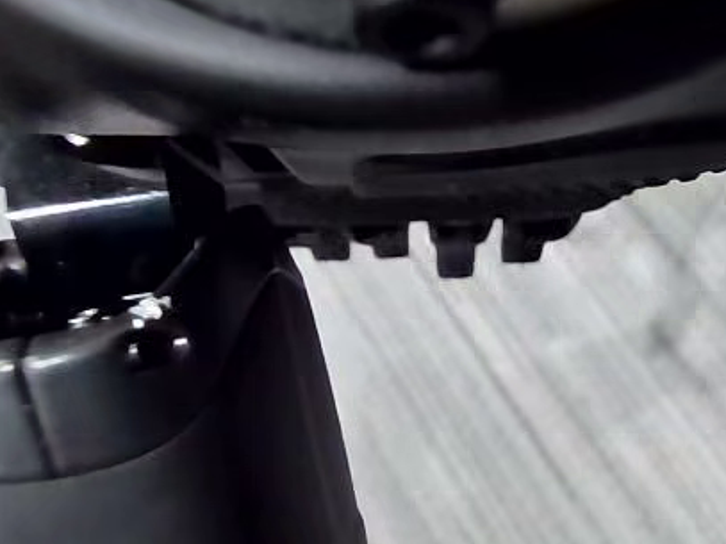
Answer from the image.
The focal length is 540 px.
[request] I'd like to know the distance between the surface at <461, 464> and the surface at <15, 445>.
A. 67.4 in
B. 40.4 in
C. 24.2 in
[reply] C. 24.2 in
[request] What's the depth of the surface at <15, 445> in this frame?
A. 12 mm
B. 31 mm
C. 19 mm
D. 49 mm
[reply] D. 49 mm
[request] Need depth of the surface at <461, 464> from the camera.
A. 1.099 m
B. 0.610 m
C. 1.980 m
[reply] B. 0.610 m
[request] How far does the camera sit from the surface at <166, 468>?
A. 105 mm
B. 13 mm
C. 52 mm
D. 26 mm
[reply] C. 52 mm
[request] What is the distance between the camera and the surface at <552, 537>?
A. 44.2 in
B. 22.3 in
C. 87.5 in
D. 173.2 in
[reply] B. 22.3 in
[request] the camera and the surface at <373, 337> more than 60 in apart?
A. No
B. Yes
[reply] A. No
